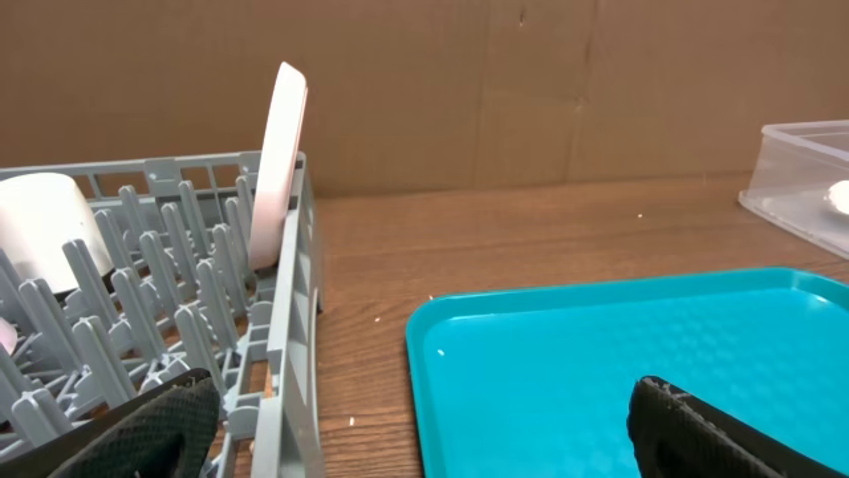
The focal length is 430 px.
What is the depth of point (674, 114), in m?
0.632
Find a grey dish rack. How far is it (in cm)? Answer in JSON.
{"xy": [96, 353], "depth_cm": 23.8}
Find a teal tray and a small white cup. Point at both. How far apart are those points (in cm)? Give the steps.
Teal tray: at (532, 357), depth ≈ 33.7 cm
Small white cup: at (45, 211), depth ≈ 33.6 cm
Offset across the image ≈ 40.0 cm
Depth offset = 33.7 - 33.6 = 0.1 cm
Total distance = sqrt(offset across the image^2 + depth offset^2) = sqrt(40.0^2 + 0.1^2) = 40.0 cm
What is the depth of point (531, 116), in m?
0.598
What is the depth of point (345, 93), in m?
0.550
